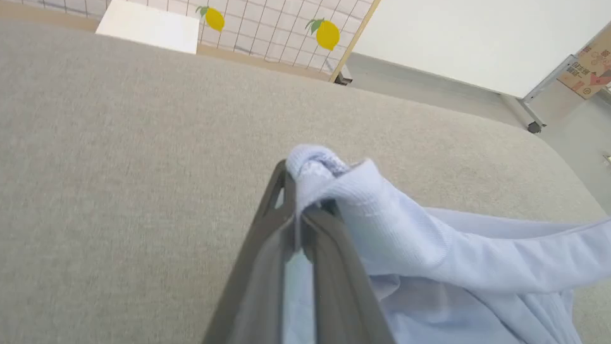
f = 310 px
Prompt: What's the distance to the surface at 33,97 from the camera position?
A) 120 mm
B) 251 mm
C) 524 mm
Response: B)

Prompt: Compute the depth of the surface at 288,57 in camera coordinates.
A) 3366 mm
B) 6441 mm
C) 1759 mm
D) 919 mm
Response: D)

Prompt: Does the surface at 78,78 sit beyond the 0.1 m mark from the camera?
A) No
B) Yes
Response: B)

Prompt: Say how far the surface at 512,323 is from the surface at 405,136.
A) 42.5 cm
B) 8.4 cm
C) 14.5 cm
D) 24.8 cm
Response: D)

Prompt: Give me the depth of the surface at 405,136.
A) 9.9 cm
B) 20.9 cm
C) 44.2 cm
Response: C)

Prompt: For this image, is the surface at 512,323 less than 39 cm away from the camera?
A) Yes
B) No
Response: A)

